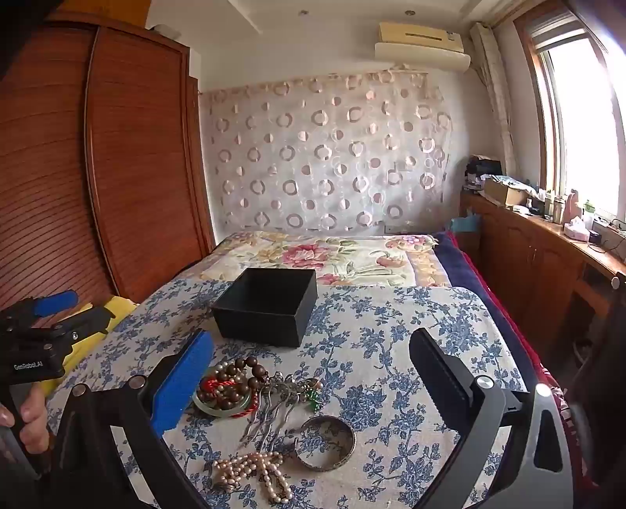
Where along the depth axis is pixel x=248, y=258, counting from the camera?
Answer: 1330 millimetres.
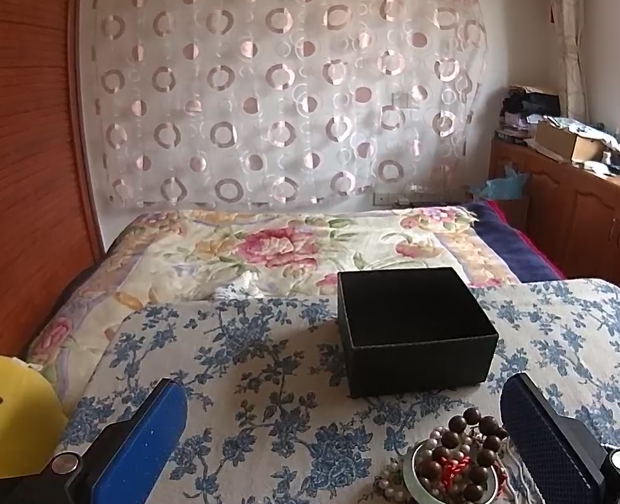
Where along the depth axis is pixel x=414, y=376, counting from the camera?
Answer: 310 millimetres.
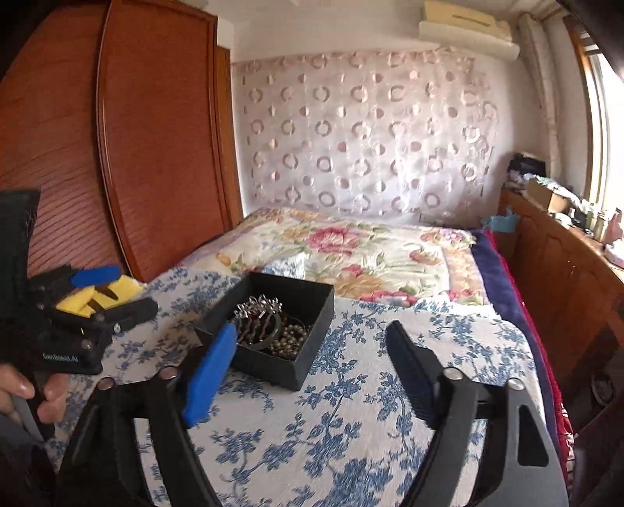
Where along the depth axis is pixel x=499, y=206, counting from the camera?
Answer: 1596 millimetres.
